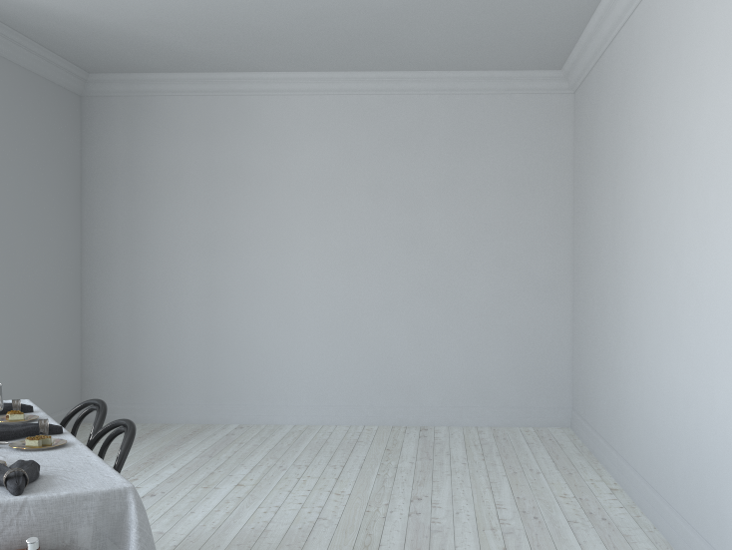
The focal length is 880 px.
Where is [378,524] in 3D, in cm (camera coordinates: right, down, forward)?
(7, 143, 506)

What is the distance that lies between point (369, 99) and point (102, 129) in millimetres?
2604

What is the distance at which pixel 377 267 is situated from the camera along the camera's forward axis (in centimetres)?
846

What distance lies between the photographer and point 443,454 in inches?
277

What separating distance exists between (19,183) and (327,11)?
3.00 meters

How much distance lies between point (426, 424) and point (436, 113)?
117 inches

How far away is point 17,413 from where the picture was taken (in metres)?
3.58

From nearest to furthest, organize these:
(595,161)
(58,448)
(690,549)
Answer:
(58,448) < (690,549) < (595,161)

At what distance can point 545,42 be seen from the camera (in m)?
7.23

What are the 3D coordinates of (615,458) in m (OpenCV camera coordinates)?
(1.77, 1.30, 6.16)

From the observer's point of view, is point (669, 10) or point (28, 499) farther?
point (669, 10)

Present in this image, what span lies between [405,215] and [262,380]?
6.89ft

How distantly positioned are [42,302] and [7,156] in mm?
1346

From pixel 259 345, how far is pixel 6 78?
10.5ft

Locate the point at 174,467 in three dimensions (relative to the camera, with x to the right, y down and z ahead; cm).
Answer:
(-142, 143, 662)

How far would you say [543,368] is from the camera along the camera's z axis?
832 centimetres

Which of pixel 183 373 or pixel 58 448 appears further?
pixel 183 373

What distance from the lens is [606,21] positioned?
6.28 meters

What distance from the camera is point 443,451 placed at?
282 inches

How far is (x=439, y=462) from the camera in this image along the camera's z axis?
674cm

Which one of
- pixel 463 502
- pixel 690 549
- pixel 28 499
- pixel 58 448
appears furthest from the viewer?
pixel 463 502

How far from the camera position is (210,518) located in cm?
522

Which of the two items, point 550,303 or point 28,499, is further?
point 550,303
